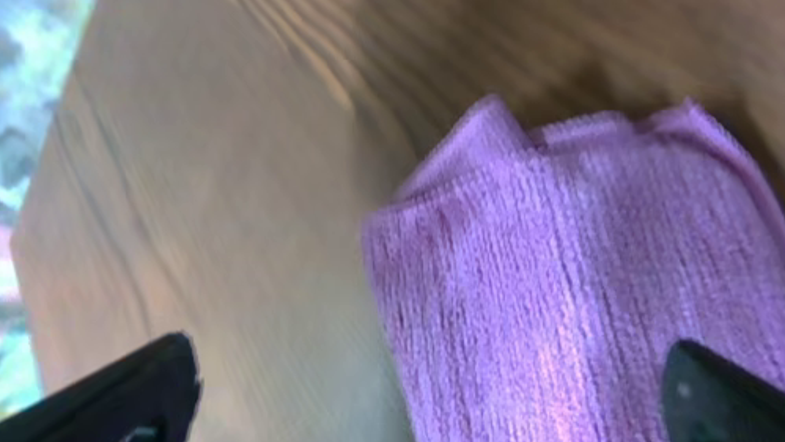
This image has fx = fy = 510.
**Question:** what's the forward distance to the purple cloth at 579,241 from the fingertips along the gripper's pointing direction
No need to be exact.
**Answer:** 2 in

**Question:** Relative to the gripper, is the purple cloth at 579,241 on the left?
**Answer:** No

